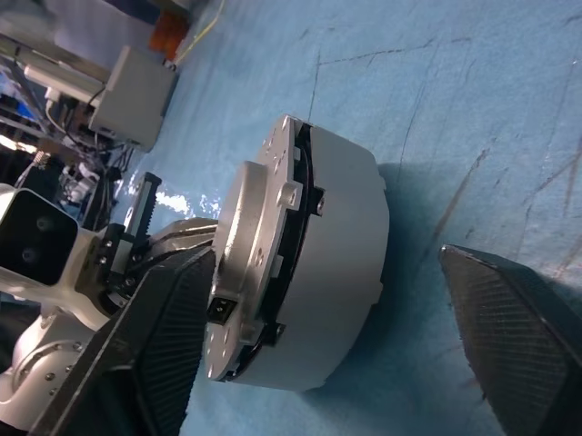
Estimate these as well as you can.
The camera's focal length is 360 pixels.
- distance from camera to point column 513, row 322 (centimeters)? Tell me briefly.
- Point column 513, row 322 appears at a camera distance of 7 centimeters.
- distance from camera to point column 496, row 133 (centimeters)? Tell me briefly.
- Point column 496, row 133 appears at a camera distance of 11 centimeters.
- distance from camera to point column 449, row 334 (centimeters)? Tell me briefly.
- Point column 449, row 334 appears at a camera distance of 10 centimeters.
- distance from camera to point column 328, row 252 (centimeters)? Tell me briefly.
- Point column 328, row 252 appears at a camera distance of 10 centimeters.
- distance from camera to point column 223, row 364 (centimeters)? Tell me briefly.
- Point column 223, row 364 appears at a camera distance of 10 centimeters.
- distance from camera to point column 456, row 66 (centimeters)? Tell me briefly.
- Point column 456, row 66 appears at a camera distance of 13 centimeters.
